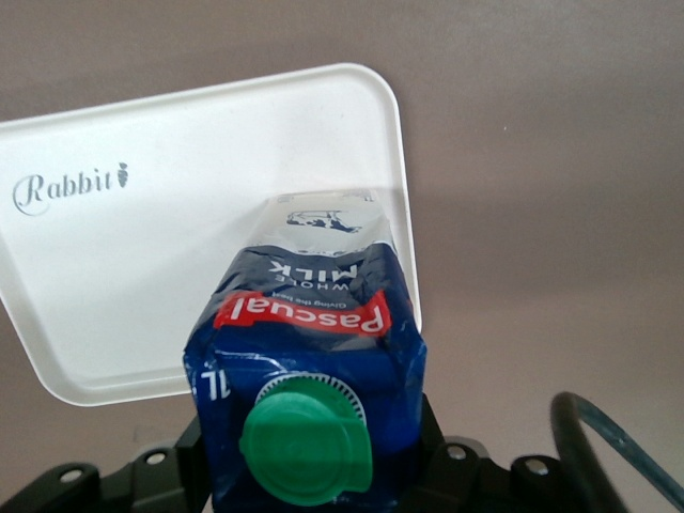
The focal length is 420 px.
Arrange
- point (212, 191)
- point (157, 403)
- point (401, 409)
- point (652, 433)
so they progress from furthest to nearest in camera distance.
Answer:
1. point (652, 433)
2. point (157, 403)
3. point (212, 191)
4. point (401, 409)

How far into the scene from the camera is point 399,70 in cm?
26.6

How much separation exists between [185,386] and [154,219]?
0.14 metres

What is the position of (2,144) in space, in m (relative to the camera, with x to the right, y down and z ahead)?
(-0.226, -0.075, 0.271)

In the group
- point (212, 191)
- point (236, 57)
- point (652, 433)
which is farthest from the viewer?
point (652, 433)

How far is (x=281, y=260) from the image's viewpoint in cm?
14.9

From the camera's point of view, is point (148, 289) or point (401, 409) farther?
point (148, 289)

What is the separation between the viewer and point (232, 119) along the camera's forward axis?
269 millimetres

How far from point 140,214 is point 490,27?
0.26 m

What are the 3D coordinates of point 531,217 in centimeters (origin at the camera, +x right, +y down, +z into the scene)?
(13.6, -3.0, 30.0)

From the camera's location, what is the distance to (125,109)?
26.7 centimetres

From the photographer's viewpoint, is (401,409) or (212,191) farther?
(212,191)

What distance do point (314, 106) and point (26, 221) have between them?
0.22 m

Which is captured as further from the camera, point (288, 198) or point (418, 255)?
point (418, 255)

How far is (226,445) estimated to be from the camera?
0.11m

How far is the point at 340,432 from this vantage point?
0.326ft

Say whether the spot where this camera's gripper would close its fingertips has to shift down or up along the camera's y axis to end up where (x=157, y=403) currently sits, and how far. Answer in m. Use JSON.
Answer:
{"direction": "down", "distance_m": 0.061}

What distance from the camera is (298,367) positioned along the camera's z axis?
100 mm

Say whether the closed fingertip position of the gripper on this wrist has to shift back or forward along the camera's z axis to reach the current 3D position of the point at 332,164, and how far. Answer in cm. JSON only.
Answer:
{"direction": "forward", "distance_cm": 11.5}

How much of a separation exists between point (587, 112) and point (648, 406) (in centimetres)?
26.3

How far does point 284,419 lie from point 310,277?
50mm

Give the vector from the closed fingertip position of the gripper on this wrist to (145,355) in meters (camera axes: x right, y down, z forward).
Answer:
(-0.146, 0.017, 0.160)

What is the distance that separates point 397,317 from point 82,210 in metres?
0.27

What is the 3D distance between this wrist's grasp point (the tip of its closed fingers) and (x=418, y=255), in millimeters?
170

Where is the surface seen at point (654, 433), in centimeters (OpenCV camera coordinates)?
(27.8, 15.8, 36.8)

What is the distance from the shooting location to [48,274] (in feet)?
0.98

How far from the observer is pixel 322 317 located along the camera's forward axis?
113 millimetres
